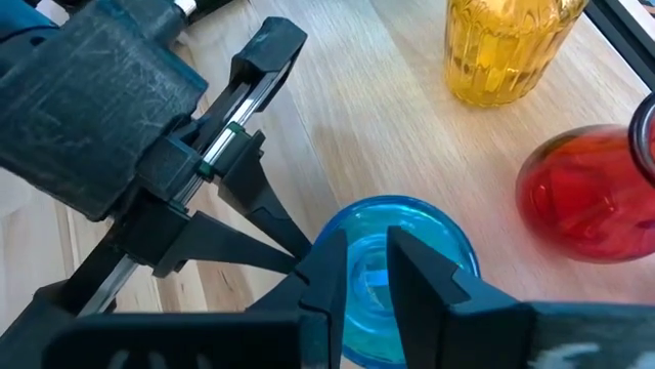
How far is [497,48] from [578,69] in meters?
0.08

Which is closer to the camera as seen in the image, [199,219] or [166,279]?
[199,219]

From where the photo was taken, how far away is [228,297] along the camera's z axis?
278 millimetres

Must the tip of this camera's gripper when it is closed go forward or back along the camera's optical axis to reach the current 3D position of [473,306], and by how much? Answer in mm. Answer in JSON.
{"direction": "back", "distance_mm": 50}

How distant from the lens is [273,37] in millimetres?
150

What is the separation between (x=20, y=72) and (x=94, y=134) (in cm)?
1.8

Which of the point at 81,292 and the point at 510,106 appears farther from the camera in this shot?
the point at 510,106

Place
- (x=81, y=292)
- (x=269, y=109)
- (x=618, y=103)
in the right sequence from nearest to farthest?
1. (x=81, y=292)
2. (x=618, y=103)
3. (x=269, y=109)

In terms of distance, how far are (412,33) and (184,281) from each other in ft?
0.90

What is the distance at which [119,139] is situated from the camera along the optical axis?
8.5cm

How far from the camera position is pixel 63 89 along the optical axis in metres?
0.08

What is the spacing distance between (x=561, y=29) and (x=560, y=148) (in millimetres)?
54

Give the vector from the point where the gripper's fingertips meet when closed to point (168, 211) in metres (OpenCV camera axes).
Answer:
(-0.077, -0.008, 0.022)

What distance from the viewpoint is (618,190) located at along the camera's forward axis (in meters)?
0.13

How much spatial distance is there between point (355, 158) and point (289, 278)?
0.17m

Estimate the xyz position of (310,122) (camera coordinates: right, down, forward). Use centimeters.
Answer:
(-1.8, -4.6, 24.6)

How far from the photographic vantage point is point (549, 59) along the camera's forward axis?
17.4 cm

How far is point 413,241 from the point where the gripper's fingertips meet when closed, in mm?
20

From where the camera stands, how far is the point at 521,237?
0.629 ft

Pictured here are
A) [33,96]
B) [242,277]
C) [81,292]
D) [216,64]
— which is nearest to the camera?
[33,96]

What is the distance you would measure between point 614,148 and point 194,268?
298mm

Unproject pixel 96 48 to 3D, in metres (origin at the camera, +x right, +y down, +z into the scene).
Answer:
(-0.057, -0.033, 0.079)

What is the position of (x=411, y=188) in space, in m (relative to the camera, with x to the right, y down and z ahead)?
(0.049, 0.002, 0.215)

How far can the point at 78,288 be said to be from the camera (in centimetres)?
12.5

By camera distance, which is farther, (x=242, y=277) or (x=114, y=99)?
(x=242, y=277)

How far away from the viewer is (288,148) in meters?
0.29

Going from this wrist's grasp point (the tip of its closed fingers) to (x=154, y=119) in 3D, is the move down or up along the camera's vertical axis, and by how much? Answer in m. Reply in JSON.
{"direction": "up", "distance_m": 0.036}
